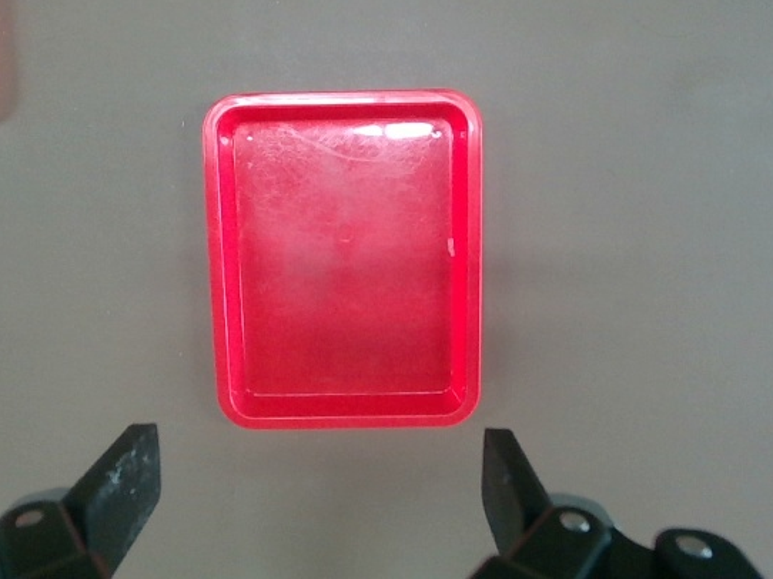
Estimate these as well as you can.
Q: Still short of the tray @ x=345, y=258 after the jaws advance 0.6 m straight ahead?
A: No
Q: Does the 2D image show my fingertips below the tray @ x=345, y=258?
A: Yes
